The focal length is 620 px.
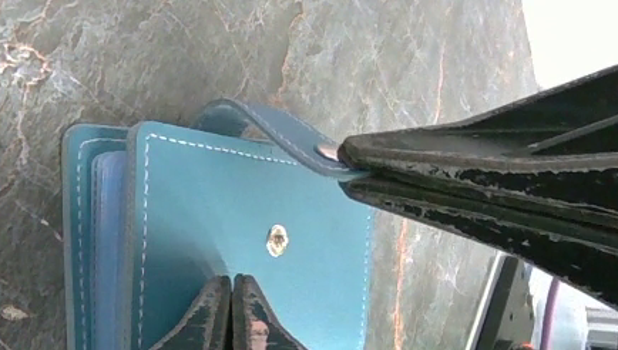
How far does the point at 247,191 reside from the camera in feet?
0.515

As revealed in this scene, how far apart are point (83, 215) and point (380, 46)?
0.182 meters

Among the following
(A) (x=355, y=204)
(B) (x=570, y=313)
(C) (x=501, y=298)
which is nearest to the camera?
(A) (x=355, y=204)

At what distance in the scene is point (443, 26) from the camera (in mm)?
354

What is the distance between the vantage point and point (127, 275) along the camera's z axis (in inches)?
4.98

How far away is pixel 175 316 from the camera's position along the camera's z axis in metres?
0.135

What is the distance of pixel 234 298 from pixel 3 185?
0.174 feet

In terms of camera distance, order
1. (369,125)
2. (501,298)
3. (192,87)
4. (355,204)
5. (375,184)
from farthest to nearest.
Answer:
(501,298)
(369,125)
(355,204)
(192,87)
(375,184)

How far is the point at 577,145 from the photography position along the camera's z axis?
0.138 m

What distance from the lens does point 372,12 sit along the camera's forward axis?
0.275 metres

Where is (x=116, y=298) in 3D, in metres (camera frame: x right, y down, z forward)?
(-0.042, 0.027, 0.130)

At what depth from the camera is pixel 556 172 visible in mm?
121

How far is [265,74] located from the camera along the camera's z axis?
20.4 cm

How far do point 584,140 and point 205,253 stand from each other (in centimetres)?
8.6

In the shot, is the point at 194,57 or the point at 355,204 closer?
the point at 194,57

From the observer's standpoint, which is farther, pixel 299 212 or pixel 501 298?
pixel 501 298

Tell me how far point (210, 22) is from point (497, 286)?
0.313 m

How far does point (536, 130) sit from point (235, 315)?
8.7 cm

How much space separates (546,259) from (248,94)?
0.105m

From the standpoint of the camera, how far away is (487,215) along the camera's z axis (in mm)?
129

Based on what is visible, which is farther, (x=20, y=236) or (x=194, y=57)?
(x=194, y=57)

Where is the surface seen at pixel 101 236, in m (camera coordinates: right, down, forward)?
(-0.046, 0.014, 0.131)

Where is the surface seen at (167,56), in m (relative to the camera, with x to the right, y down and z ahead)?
(-0.038, -0.032, 0.164)
